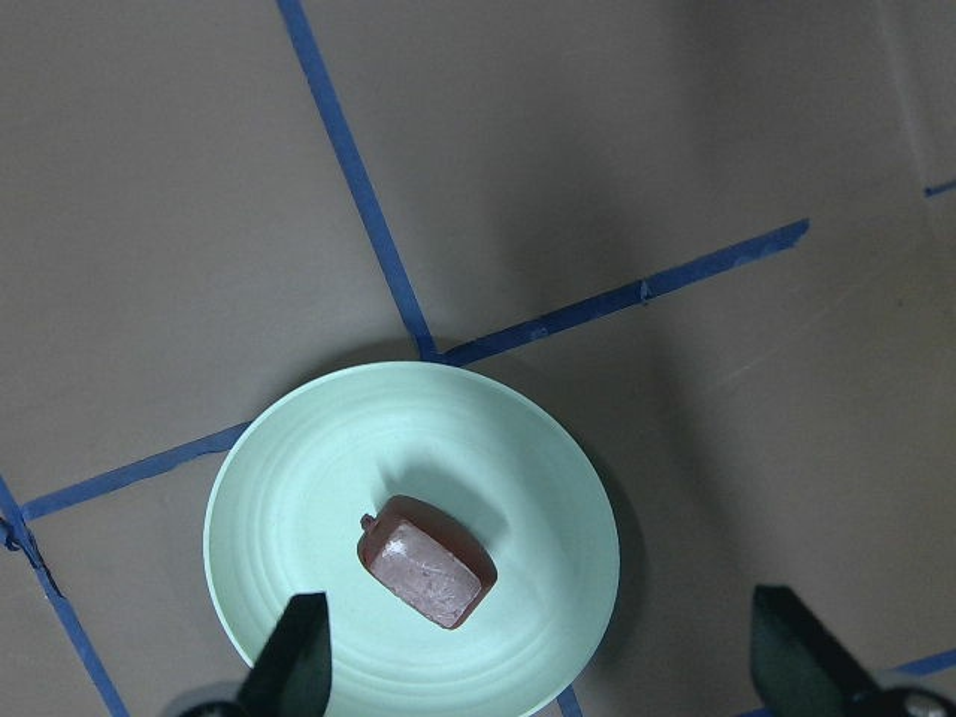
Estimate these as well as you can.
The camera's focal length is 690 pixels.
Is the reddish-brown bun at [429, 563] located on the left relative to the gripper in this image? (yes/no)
Yes
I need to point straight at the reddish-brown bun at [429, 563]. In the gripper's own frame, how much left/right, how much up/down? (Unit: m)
Move the gripper 0.037 meters left and 0.049 meters down.
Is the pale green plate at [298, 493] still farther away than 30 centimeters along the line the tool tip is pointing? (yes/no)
No
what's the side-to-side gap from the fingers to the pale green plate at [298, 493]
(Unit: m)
Probably 0.106 meters left.
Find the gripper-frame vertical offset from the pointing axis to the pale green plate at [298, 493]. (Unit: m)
The up/down move of the end effector in its own frame that lines it up with the pale green plate at [298, 493] is 0.030 meters down.
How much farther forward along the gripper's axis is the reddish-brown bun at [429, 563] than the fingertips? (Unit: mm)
Around 141 millimeters forward.
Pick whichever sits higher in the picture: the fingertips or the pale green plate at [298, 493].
In the picture, the pale green plate at [298, 493] appears higher than the fingertips.
